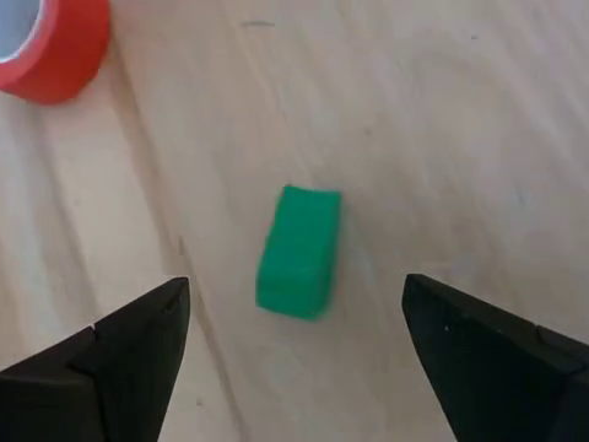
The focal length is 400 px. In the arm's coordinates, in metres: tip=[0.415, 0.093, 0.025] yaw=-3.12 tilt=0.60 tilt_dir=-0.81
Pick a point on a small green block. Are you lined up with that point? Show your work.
Small green block: pixel (298, 251)
Where the gripper would land if lowered vertically: (296, 291)
Gap right in the picture ≈ 0.001 m
Gap up in the picture ≈ 0.011 m
Picture right, in the arm's axes = (cos(yaw), sin(yaw)) = (cos(-3.12), sin(-3.12)) = (-1.000, -0.022)
Picture up, in the arm's axes = (-sin(yaw), cos(yaw)) = (0.022, -1.000)
Move = gap right · picture right + gap up · picture up = 0.001 · (-1.000, -0.022) + 0.011 · (0.022, -1.000) = (-0.001, -0.011) m
New position = tip + move = (0.415, 0.093) + (-0.001, -0.011) = (0.414, 0.082) m
Length of the move = √((-0.001)² + (-0.011)²) = 0.011 m
Lined up (within 0.02 m)? 0.011 < 0.02, so yes
